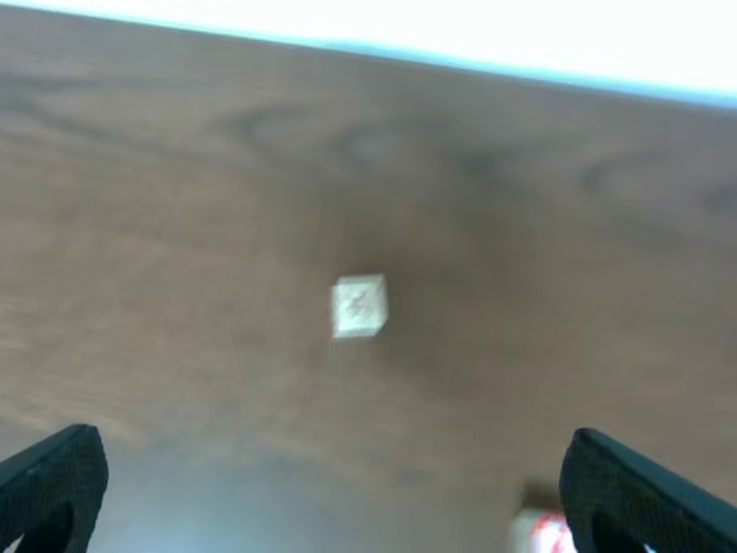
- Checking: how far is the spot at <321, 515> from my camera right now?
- 12.3 in
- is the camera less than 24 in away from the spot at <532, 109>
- Yes
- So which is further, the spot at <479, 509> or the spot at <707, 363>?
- The spot at <707, 363>
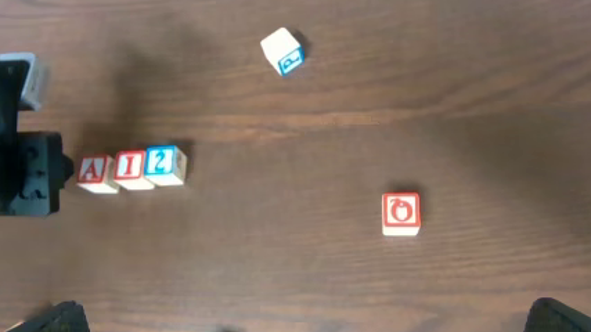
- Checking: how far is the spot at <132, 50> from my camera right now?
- 20.5 in
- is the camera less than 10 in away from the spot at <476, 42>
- No
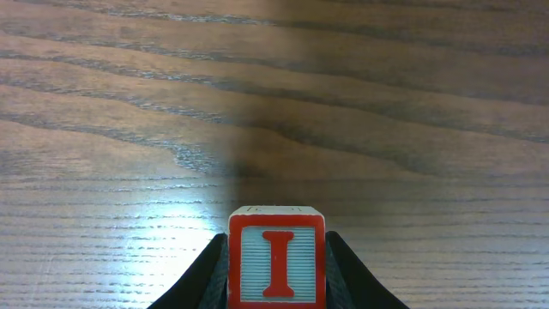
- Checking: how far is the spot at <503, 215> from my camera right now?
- 4.7 in
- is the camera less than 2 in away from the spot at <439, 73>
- No
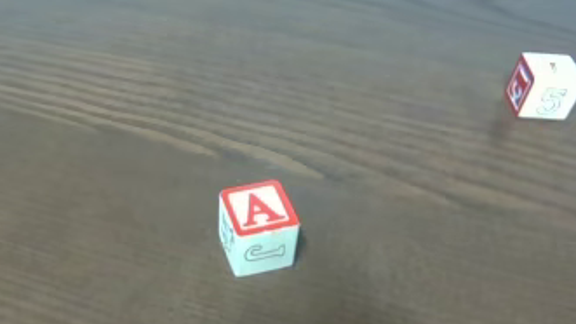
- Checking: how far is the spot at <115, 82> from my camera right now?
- 14.4 in
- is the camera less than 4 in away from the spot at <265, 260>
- No
